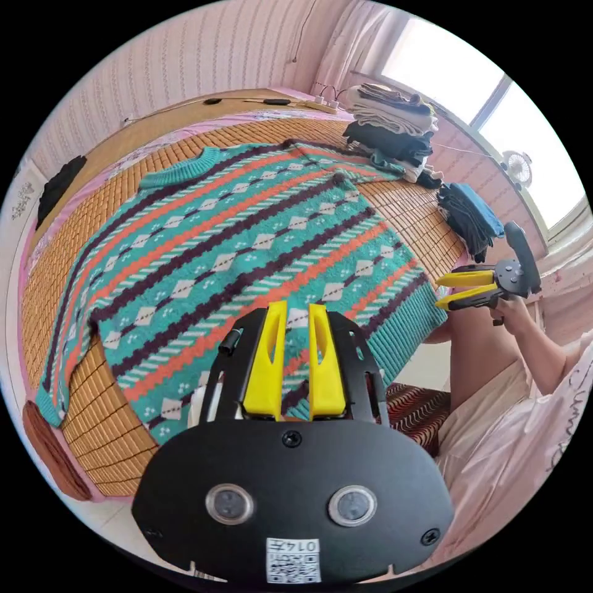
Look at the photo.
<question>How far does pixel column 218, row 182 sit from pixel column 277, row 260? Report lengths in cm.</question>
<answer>23.1 cm</answer>
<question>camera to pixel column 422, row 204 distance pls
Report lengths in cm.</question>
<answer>46.7 cm</answer>
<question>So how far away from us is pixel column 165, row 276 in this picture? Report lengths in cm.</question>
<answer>21.7 cm</answer>
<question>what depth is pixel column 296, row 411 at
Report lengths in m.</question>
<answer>0.204 m</answer>
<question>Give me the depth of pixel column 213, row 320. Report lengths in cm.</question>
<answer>21.8 cm</answer>
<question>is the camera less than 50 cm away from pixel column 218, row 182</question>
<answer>Yes</answer>
